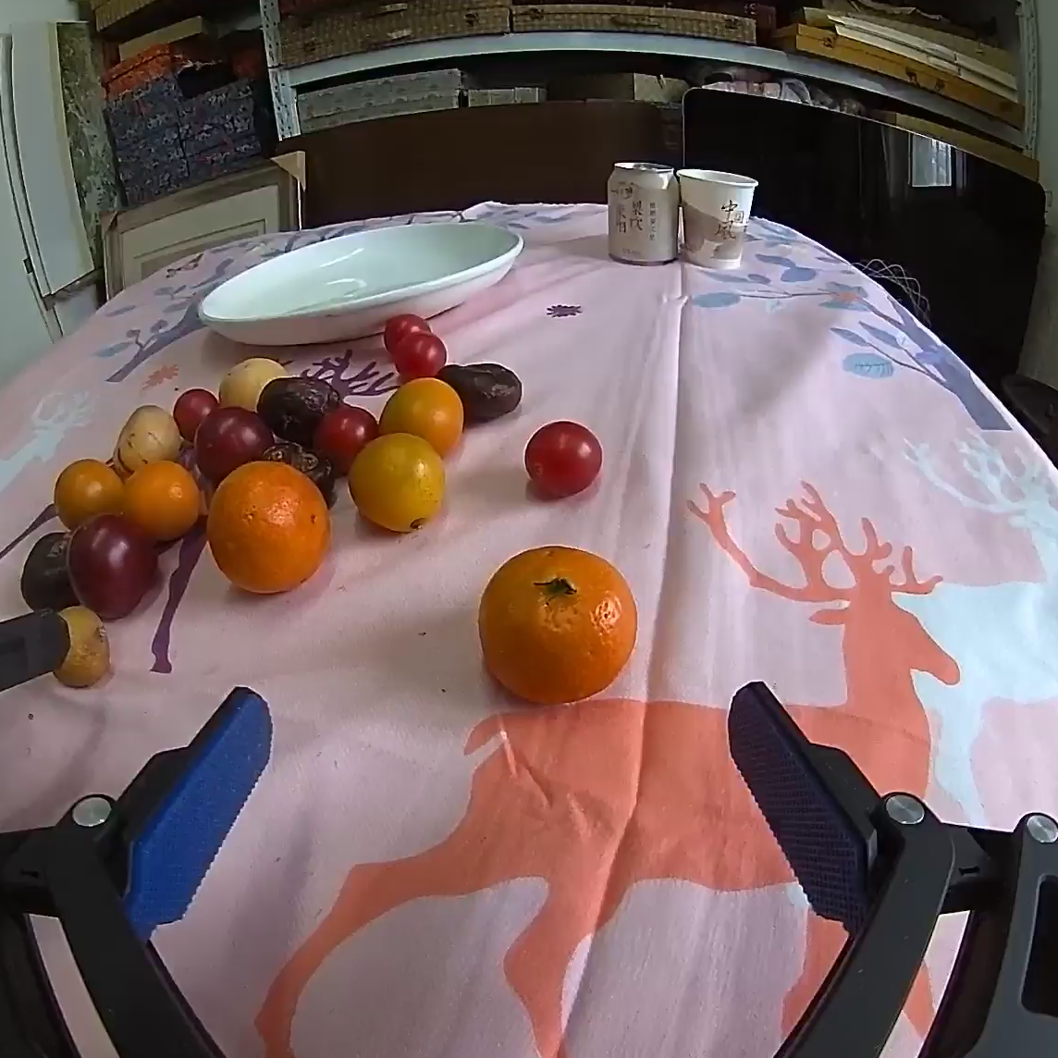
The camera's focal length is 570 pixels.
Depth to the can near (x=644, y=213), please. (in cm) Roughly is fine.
About 42 centimeters.
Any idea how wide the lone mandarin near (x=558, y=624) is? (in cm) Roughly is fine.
It measures about 4 centimeters.
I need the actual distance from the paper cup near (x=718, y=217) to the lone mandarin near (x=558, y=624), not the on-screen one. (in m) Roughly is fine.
My estimate is 0.43 meters.
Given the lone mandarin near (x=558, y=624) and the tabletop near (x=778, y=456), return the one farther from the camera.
I'd go with the tabletop.
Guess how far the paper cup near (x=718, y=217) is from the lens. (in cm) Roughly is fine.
41 centimeters.
